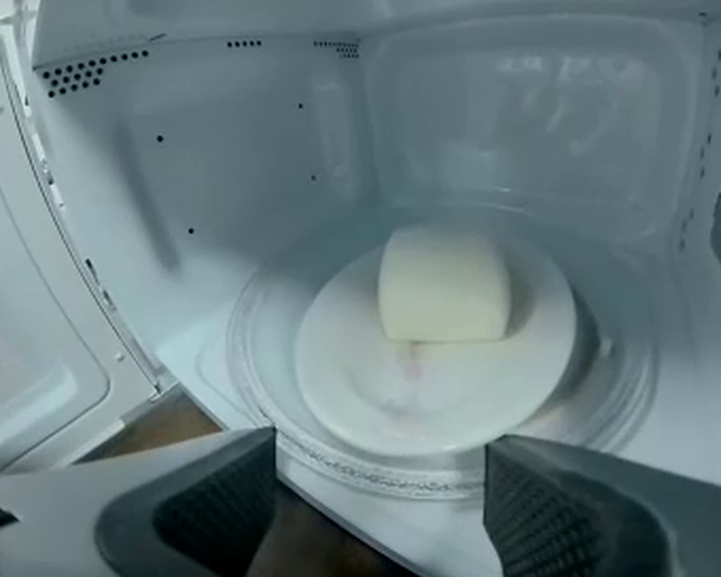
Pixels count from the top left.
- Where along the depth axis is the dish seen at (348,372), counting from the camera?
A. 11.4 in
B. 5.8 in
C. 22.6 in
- B
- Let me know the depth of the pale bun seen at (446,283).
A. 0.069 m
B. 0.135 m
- B
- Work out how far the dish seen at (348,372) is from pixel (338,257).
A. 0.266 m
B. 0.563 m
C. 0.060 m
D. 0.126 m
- D
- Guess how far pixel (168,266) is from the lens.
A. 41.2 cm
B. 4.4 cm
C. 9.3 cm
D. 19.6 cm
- D
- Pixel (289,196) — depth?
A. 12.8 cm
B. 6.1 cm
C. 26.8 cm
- C
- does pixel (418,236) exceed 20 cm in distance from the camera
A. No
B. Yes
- A
